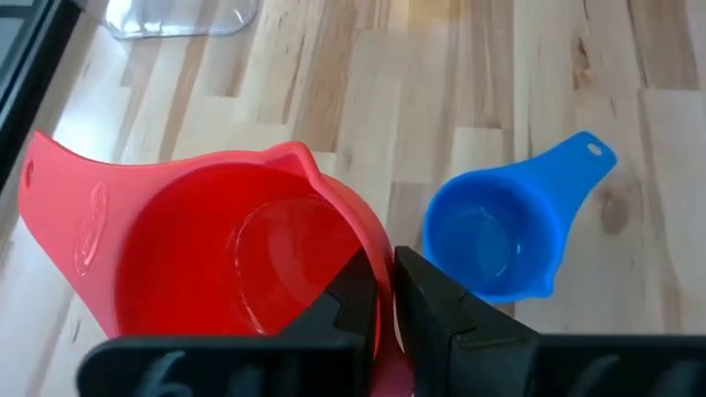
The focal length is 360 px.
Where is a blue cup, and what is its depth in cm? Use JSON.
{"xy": [496, 232], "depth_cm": 24.1}
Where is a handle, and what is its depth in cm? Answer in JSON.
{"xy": [61, 204], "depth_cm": 11.0}
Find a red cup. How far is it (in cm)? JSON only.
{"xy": [221, 254], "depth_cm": 12.5}
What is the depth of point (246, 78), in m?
0.31
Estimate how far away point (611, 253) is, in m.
0.23
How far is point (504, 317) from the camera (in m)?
0.06
